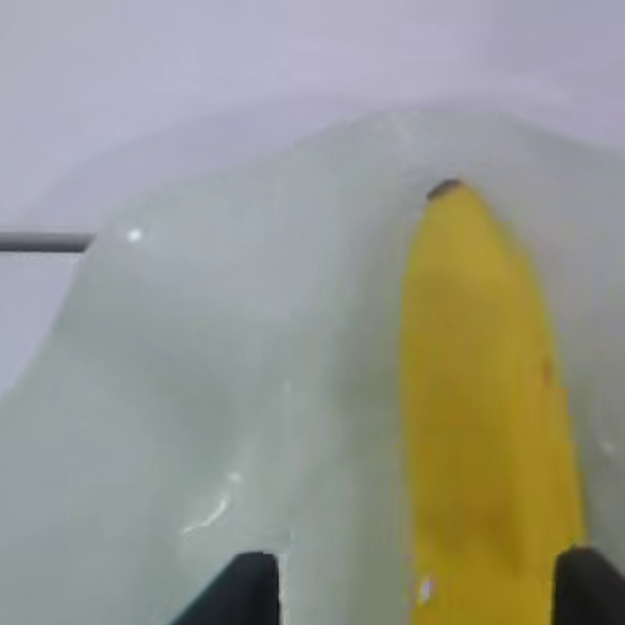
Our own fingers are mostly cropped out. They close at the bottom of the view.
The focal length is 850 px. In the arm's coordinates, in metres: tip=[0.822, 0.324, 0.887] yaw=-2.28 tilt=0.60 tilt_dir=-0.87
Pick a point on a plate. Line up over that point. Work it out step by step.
Plate: at (127, 521)
Going straight down, the gripper lands at: (369, 597)
Offset right in the image ≈ -0.062 m
Offset up in the image ≈ 0.018 m
Image right, in the arm's axes = (cos(yaw), sin(yaw)) = (cos(-2.28), sin(-2.28)) = (-0.651, -0.759)
Image up, in the arm's axes = (-sin(yaw), cos(yaw)) = (0.759, -0.651)
Move = offset right × image right + offset up × image up = -0.062 × (-0.651, -0.759) + 0.018 × (0.759, -0.651) = (0.054, 0.035) m
New position = tip + move = (0.822, 0.324) + (0.054, 0.035) = (0.876, 0.359) m
Length of the move = √(0.054² + 0.035²) = 0.064 m
Lined up already (within 0.02 m)? 0.064 ≥ 0.02, so no
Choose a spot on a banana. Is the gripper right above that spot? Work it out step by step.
Banana: at (487, 521)
Going straight down, the gripper lands at: (369, 597)
Offset right in the image ≈ 0.023 m
Offset up in the image ≈ 0.017 m
Image right, in the arm's axes = (cos(yaw), sin(yaw)) = (cos(-2.28), sin(-2.28)) = (-0.651, -0.759)
Image up, in the arm's axes = (-sin(yaw), cos(yaw)) = (0.759, -0.651)
Move = offset right × image right + offset up × image up = 0.023 × (-0.651, -0.759) + 0.017 × (0.759, -0.651) = (-0.002, -0.029) m
New position = tip + move = (0.822, 0.324) + (-0.002, -0.029) = (0.820, 0.295) m
Length of the move = √((-0.002)² + (-0.029)²) = 0.029 m
Lined up (within 0.02 m)? 0.029 ≥ 0.02, so no
